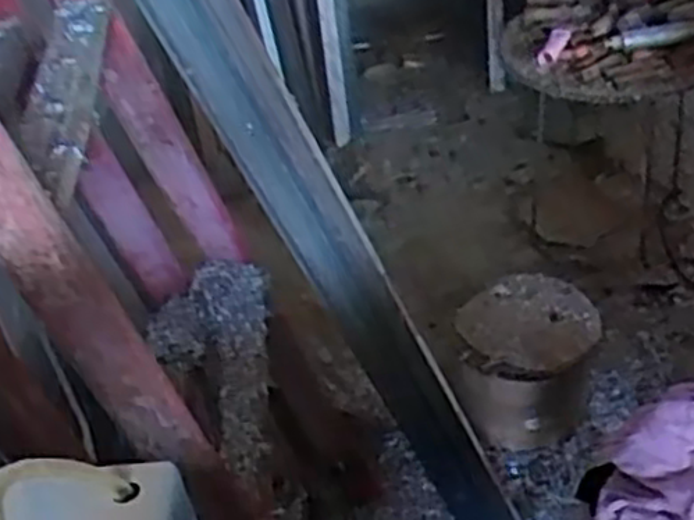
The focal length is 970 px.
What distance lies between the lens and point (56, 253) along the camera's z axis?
695 millimetres

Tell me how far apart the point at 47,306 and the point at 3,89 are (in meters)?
0.322

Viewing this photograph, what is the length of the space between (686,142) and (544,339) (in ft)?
3.379

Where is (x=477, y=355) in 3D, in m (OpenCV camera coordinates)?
(0.216, 0.157, 1.591)

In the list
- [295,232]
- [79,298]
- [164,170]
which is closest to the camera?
[79,298]

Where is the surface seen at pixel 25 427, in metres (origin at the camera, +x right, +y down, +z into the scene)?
(-0.260, 0.136, 0.796)

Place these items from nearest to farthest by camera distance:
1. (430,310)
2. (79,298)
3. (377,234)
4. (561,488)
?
(79,298)
(561,488)
(430,310)
(377,234)

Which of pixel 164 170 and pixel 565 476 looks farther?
pixel 565 476

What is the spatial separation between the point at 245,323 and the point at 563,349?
59.9 cm

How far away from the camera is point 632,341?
5.986 ft

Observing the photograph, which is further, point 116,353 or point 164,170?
point 164,170

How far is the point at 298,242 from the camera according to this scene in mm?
1031

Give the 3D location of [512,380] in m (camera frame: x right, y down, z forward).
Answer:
(0.273, 0.198, 1.584)

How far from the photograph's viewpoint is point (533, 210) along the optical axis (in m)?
2.247

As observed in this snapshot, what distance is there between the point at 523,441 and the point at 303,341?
423mm

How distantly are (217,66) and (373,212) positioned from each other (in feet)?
4.661

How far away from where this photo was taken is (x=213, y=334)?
119.0 cm

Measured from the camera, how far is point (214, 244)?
123.0 centimetres

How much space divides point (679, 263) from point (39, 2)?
1.466 meters

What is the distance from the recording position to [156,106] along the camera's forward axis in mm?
1103

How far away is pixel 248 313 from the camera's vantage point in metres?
1.210

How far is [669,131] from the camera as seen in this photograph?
2.377 meters

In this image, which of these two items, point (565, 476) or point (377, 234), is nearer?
point (565, 476)
